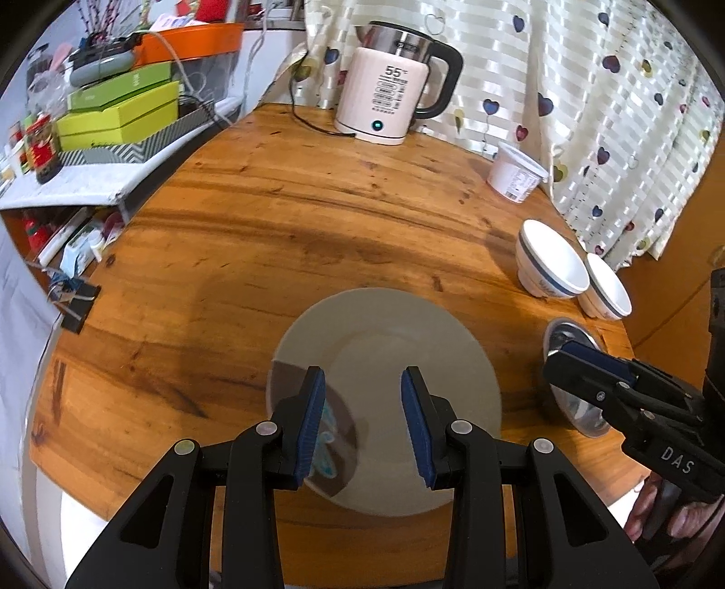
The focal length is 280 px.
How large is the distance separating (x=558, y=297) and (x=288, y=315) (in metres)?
0.286

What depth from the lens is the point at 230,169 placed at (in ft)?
0.994

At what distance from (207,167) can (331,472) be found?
14.64 inches

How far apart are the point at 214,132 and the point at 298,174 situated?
0.333 m

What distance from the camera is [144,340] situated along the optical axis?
162 millimetres

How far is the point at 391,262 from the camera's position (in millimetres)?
267

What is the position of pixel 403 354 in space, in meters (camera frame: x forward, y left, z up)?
(0.186, -0.029, -0.035)

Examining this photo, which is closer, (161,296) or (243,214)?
(161,296)

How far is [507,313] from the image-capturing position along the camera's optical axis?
0.268 m

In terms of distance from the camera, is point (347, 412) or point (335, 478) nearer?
point (335, 478)

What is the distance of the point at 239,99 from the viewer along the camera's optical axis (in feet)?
1.694

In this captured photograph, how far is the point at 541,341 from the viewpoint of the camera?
258mm

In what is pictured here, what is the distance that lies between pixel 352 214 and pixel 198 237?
165 mm

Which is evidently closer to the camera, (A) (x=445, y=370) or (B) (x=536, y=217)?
(A) (x=445, y=370)

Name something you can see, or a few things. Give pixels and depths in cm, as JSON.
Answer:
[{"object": "round wooden table", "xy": [281, 217], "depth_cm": 26.8}]

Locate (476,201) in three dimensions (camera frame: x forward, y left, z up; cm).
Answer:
(40.6, -18.9, 16.7)

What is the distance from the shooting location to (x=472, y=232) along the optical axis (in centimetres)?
34.2

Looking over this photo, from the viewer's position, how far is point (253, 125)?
1.330 feet
